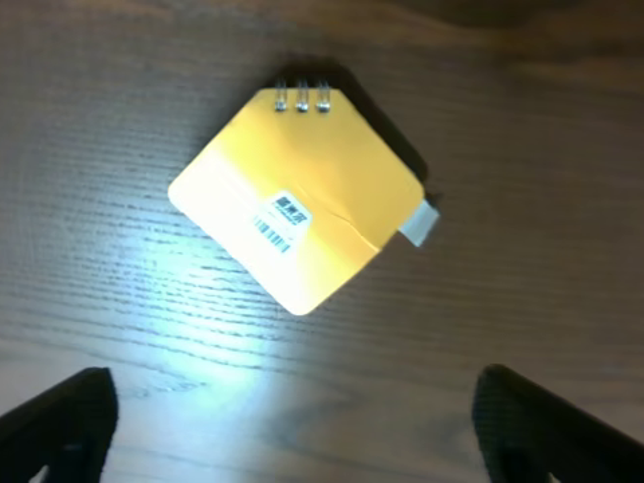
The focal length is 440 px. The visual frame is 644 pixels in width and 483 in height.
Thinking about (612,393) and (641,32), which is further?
(612,393)

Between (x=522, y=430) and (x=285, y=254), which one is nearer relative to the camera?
(x=522, y=430)

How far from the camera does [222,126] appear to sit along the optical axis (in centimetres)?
18.7

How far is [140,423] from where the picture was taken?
0.246 m

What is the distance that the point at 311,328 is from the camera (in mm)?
227

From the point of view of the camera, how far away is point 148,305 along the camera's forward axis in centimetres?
21.7

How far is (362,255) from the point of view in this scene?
0.183 m

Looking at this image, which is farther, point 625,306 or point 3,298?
point 625,306

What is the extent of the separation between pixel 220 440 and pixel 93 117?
0.190m

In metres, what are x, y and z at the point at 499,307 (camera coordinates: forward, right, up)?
(0.228, 0.090, -0.034)

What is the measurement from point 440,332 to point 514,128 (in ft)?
0.349

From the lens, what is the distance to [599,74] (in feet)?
0.617

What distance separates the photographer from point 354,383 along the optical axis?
24.2 centimetres

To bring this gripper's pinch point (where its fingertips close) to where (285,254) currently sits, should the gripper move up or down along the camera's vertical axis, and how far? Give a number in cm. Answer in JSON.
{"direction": "up", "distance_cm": 2.9}

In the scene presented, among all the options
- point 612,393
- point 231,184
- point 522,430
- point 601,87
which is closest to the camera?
point 522,430

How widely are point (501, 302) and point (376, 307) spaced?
0.063 meters

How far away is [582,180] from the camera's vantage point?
0.205 m

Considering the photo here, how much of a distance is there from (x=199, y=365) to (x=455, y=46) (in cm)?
19.8

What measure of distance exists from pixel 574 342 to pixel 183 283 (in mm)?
207

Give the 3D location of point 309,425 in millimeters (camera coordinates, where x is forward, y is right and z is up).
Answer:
(252, -8, -107)

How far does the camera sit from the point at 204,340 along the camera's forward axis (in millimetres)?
227

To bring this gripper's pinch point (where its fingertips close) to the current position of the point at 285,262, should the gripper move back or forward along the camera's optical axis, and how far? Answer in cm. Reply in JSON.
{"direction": "forward", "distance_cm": 8.6}

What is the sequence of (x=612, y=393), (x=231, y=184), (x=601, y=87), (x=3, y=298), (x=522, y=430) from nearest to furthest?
(x=522, y=430), (x=231, y=184), (x=601, y=87), (x=3, y=298), (x=612, y=393)

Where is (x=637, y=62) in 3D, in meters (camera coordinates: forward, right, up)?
(0.187, 0.130, 0.074)

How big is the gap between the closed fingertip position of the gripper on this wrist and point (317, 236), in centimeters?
9.1

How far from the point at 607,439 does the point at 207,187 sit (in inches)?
5.71

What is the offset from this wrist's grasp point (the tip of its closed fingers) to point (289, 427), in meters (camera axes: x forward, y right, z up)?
(0.157, -0.013, -0.073)
